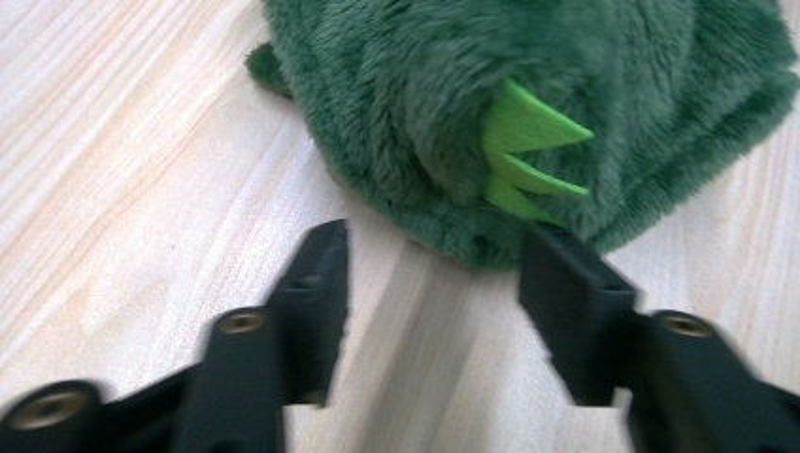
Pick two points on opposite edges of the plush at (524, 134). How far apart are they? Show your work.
Real size ≈ 12.6 cm
Endpoints: (312, 134), (766, 134)
Size in the image = 766 − 312 = 454 px
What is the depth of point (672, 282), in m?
0.14
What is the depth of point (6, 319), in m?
0.13
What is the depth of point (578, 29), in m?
0.08
